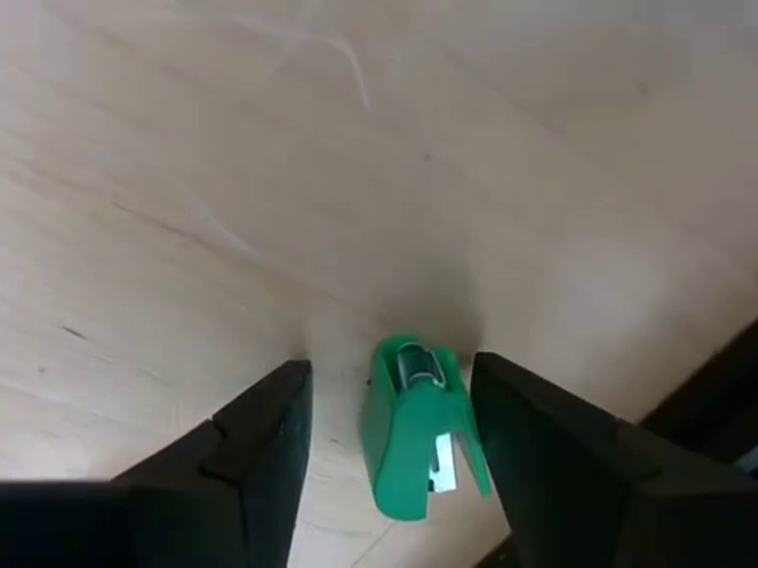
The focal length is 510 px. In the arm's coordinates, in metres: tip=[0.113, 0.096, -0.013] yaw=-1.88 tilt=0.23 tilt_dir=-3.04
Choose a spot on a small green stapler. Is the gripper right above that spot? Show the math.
Small green stapler: at (416, 429)
Going straight down, the gripper lands at: (387, 373)
Offset right in the picture ≈ 0.001 m
Offset up in the picture ≈ 0.003 m
Picture right, in the arm's axes = (cos(yaw), sin(yaw)) = (cos(-1.88), sin(-1.88)) = (-0.304, -0.953)
Picture up, in the arm's axes = (-sin(yaw), cos(yaw)) = (0.953, -0.304)
Move = offset right × picture right + offset up × picture up = 0.001 × (-0.304, -0.953) + 0.003 × (0.953, -0.304) = (0.003, -0.002) m
New position = tip + move = (0.113, 0.096) + (0.003, -0.002) = (0.116, 0.094) m
Distance to move = √(0.003² + (-0.002)²) = 0.004 m
Lined up (within 0.02 m)? 0.004 < 0.02, so yes
